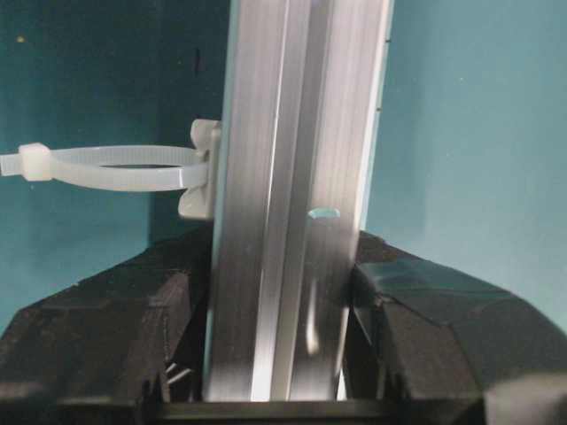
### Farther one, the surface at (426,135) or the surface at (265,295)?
the surface at (426,135)

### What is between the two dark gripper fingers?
A long silver metal bar

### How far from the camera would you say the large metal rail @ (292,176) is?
Roughly 11.1 centimetres from the viewpoint.

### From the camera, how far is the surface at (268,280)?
About 11.4 centimetres.

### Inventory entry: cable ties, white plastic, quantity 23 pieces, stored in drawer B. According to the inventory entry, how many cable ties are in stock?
23 pieces

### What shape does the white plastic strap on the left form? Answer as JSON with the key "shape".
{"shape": "loop"}

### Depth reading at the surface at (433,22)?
I'd say 15.7 centimetres.

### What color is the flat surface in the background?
Blue-green (teal)

